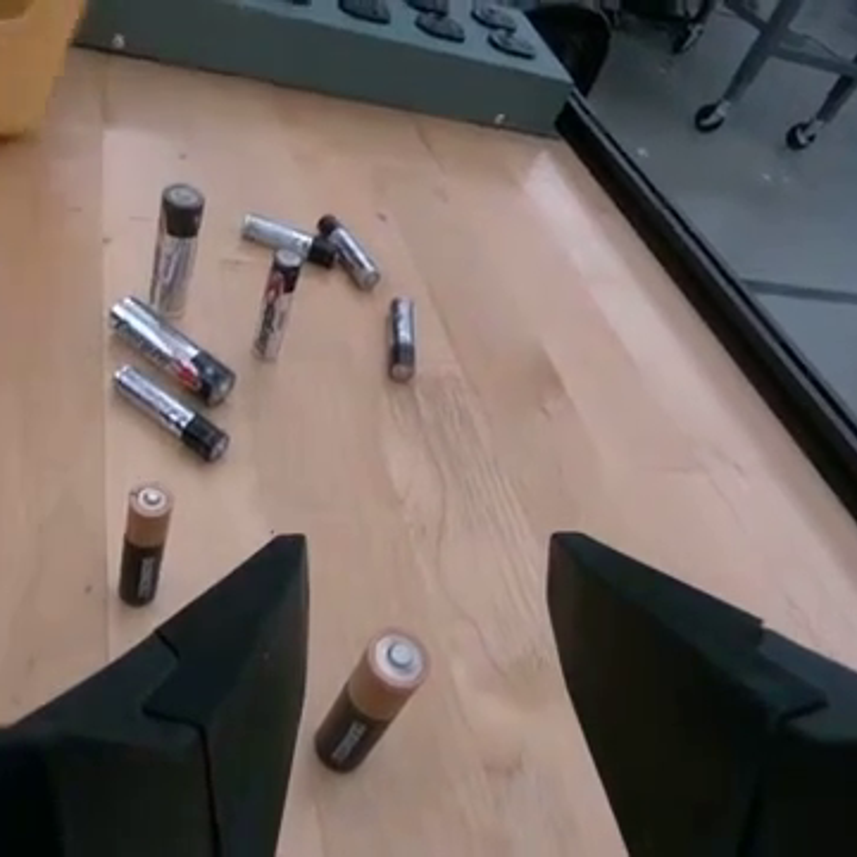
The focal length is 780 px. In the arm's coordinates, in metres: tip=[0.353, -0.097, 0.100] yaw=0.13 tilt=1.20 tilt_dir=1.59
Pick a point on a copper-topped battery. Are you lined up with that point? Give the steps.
Copper-topped battery: at (370, 698)
Going straight down, the gripper lands at: (277, 837)
Offset right in the picture ≈ 0.011 m
Offset up in the picture ≈ 0.016 m
Picture right, in the arm's axes = (cos(yaw), sin(yaw)) = (cos(0.13), sin(0.13)) = (0.992, 0.130)
Picture up, in the arm's axes = (-sin(yaw), cos(yaw)) = (-0.130, 0.992)
Move = offset right × picture right + offset up × picture up = 0.011 × (0.992, 0.130) + 0.016 × (-0.130, 0.992) = (0.009, 0.017) m
Goal = tip + move = (0.353, -0.097) + (0.009, 0.017) = (0.362, -0.080) m
Length of the move = √(0.009² + 0.017²) = 0.019 m
Lined up (within 0.02 m)? 0.019 < 0.02, so yes
